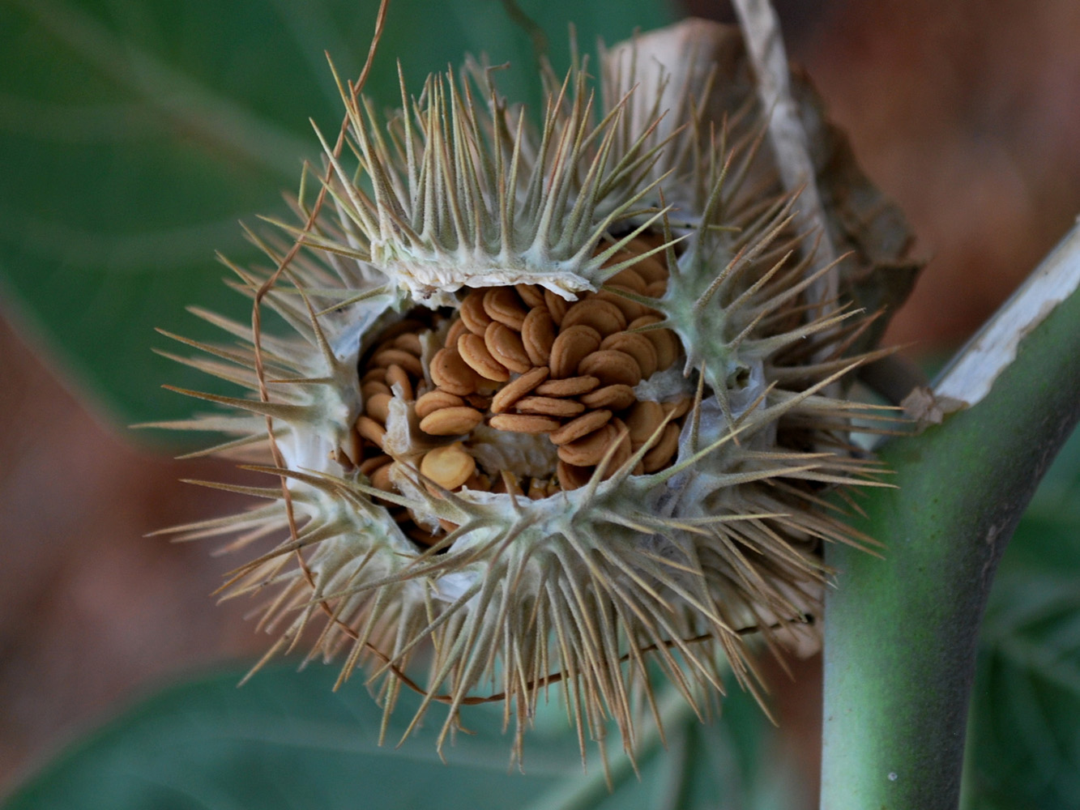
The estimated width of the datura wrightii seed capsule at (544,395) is 5.1 cm.
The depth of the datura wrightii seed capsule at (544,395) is 9.9 cm.
